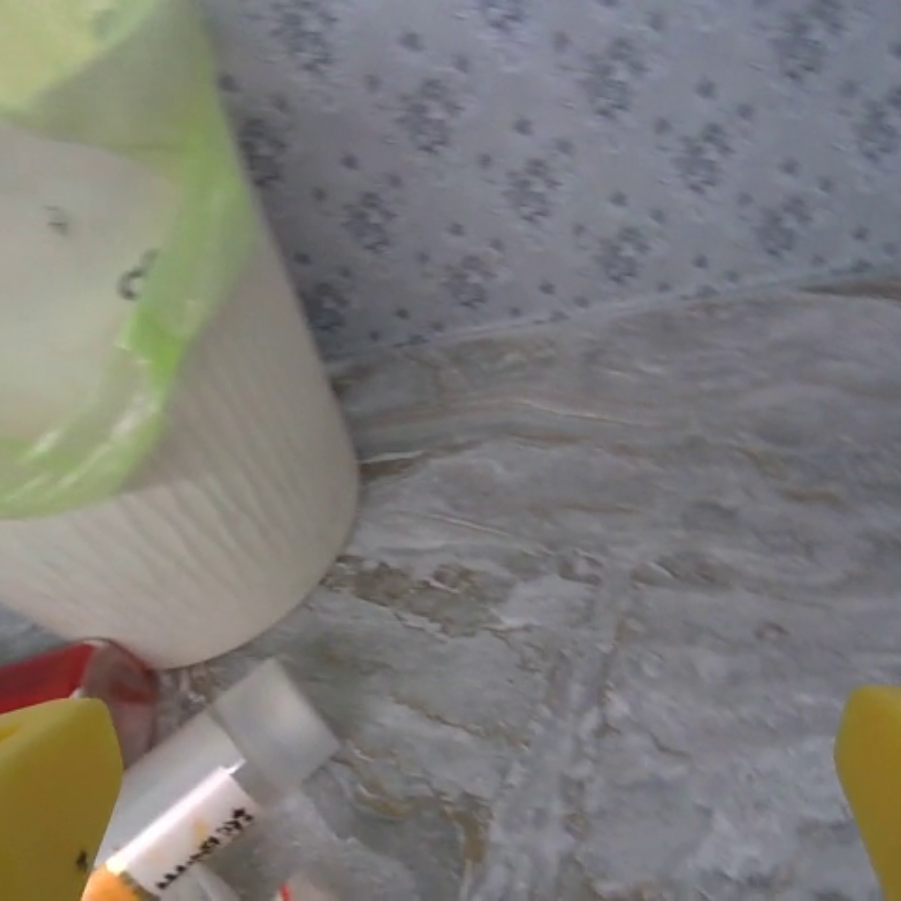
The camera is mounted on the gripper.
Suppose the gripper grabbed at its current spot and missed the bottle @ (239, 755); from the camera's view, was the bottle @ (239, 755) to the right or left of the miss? left
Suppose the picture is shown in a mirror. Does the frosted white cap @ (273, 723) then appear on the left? no
